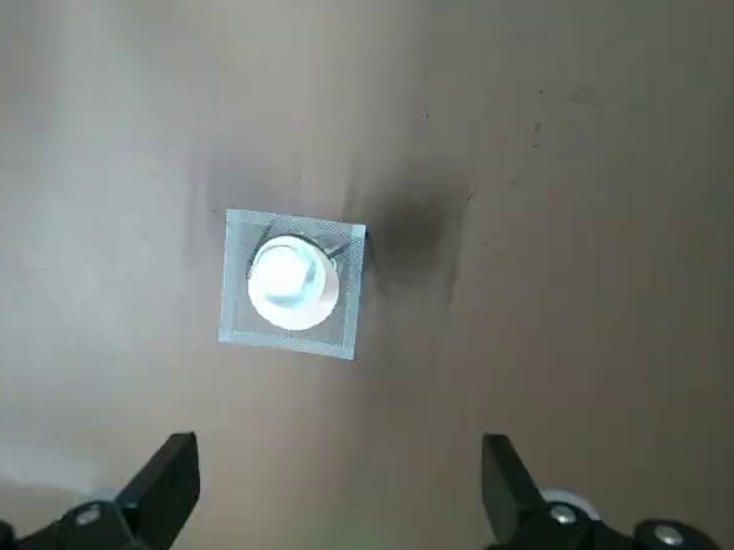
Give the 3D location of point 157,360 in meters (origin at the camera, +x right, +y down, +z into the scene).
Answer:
(-0.264, 0.108, 0.605)

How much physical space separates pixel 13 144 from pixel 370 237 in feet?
1.423

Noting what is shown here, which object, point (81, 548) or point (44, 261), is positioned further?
point (44, 261)

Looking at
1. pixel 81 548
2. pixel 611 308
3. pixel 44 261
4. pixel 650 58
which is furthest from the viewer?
pixel 44 261

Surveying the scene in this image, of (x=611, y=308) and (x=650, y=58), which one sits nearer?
(x=650, y=58)

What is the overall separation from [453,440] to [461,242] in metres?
0.247

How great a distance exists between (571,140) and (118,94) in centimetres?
50.5

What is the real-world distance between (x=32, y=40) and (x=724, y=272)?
2.670 feet

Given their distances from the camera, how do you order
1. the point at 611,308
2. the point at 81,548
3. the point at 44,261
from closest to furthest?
the point at 81,548, the point at 611,308, the point at 44,261

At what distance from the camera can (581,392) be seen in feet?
1.871

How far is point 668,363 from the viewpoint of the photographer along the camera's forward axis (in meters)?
0.554

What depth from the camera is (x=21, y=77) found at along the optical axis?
0.544m

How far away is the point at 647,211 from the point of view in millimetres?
520

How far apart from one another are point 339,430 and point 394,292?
0.630ft

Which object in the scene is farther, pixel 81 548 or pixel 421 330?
pixel 421 330

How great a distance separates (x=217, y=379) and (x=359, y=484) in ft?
0.742

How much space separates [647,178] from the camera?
0.513 meters

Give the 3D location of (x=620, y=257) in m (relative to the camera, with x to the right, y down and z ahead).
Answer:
(0.283, -0.019, 0.533)

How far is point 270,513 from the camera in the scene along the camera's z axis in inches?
25.18

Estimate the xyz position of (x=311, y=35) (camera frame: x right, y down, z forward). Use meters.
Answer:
(-0.060, -0.256, 0.510)

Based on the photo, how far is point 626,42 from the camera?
0.487 m

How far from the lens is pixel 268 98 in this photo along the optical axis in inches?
20.74

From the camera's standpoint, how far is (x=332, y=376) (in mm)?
591
